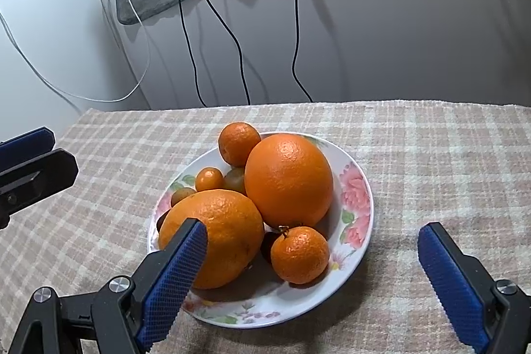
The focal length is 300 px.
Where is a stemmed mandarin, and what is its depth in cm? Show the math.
Pixel: (299, 255)
Edges: (281, 234), (319, 277)
Apparent size = sqrt((319 - 281)**2 + (277 - 234)**2) = 57 px
True size ~ 3.5 cm
Depth = focal length * true size / apparent size = 300 * 3.5 / 57 = 18.4 cm
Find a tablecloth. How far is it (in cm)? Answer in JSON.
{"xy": [478, 177], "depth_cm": 24.1}
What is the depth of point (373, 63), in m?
0.508
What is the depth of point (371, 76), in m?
0.524
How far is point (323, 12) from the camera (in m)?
0.465
